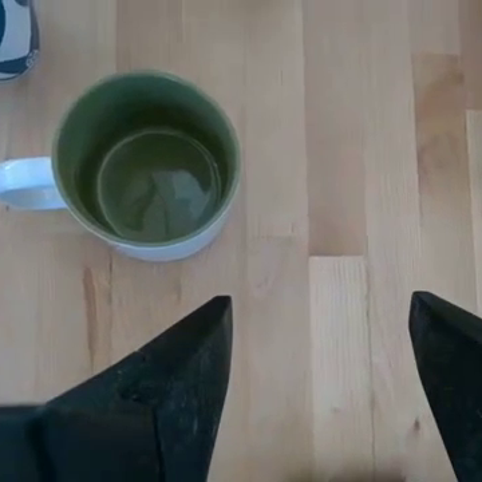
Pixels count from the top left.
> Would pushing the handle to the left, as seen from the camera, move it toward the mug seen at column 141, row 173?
no
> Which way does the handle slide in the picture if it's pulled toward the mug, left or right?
right
